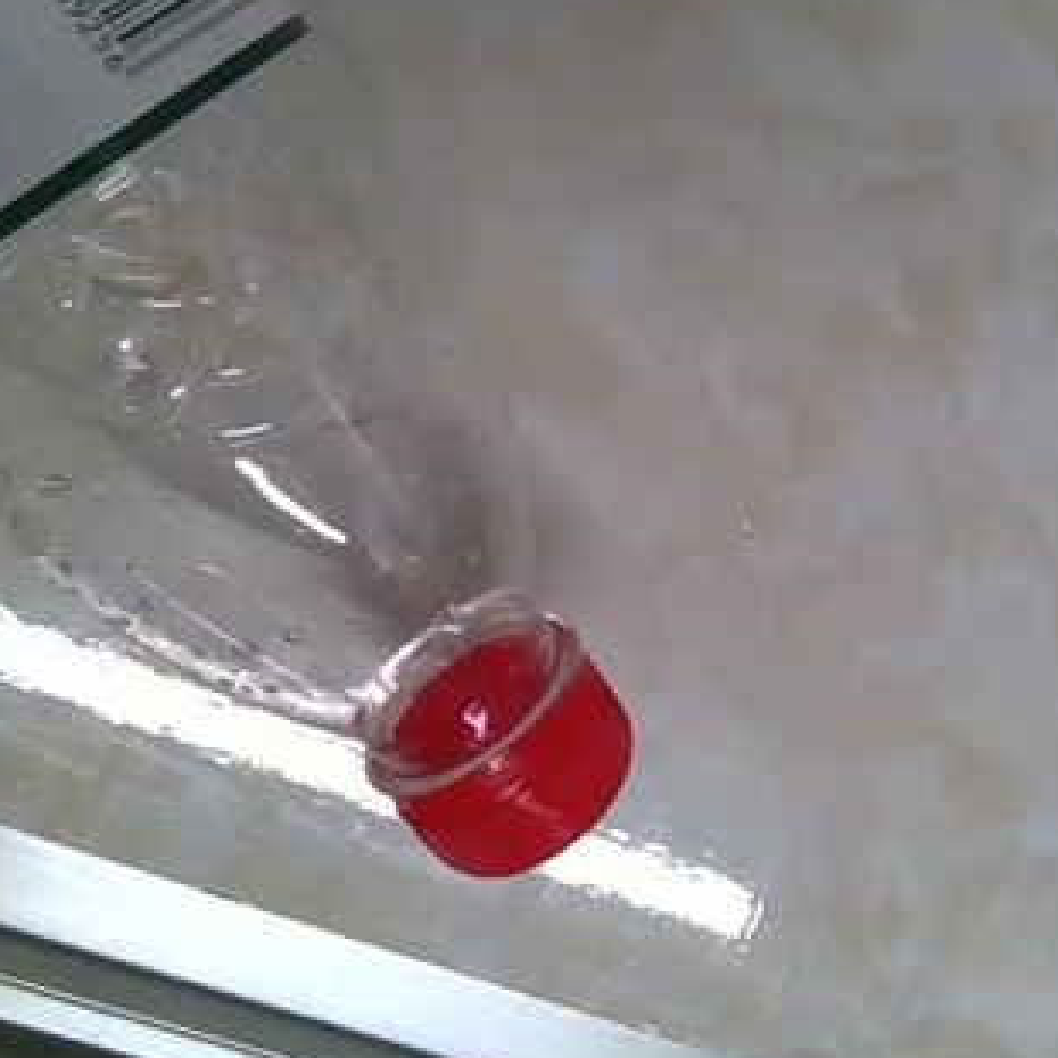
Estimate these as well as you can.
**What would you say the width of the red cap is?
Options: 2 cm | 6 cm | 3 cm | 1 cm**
3 cm

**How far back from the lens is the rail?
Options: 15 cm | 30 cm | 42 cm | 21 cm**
21 cm

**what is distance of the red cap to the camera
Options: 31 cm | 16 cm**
16 cm

